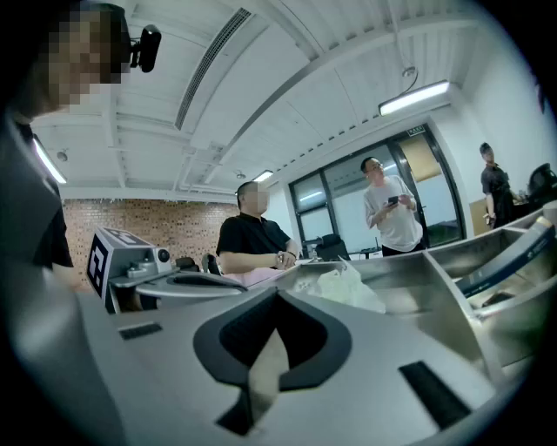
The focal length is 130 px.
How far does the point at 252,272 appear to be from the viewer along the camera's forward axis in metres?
0.532

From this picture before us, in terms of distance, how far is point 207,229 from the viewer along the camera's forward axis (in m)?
2.922

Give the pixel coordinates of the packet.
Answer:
[344, 287]

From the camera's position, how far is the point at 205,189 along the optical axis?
2827 millimetres

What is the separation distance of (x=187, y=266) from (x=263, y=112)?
2371mm

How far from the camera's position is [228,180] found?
10.188ft

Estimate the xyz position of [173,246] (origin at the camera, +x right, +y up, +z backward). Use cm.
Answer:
(-218.1, -52.6, -230.6)

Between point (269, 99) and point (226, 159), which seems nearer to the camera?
point (269, 99)

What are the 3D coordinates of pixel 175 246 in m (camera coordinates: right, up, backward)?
(-2.154, -0.529, -2.330)

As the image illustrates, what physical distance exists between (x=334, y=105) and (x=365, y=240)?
2.422 metres

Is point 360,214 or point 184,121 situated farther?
point 360,214

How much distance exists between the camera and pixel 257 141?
2059 millimetres

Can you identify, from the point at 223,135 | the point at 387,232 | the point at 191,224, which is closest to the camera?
the point at 387,232

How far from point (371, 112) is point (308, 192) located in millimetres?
2109

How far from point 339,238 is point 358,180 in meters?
1.395

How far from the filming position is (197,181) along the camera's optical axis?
8.910 feet

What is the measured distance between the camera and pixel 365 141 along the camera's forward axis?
6.759ft

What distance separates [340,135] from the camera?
85.18 inches
